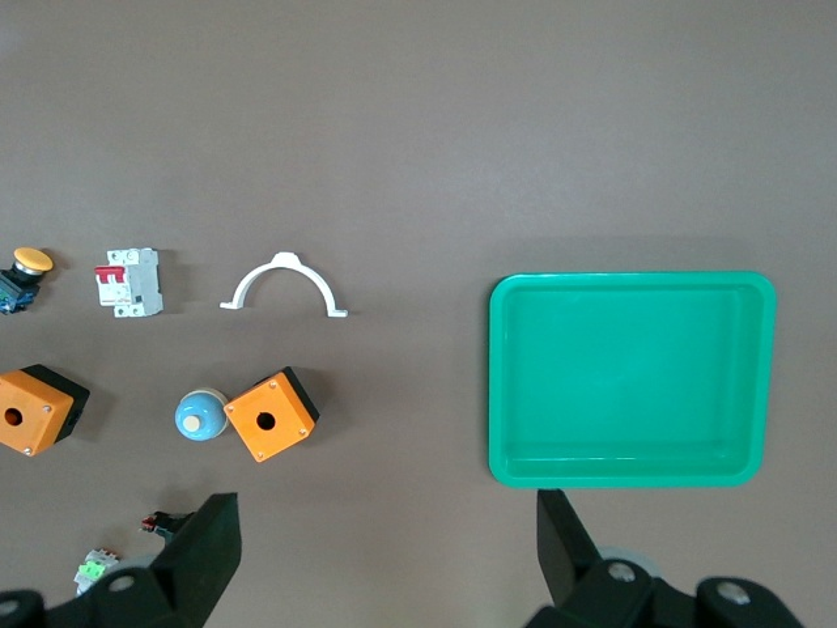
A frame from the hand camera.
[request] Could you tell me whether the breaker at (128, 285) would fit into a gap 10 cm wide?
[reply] Yes.
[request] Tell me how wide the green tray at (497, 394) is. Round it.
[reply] Roughly 33 cm.
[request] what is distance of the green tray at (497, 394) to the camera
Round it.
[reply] Roughly 61 cm.
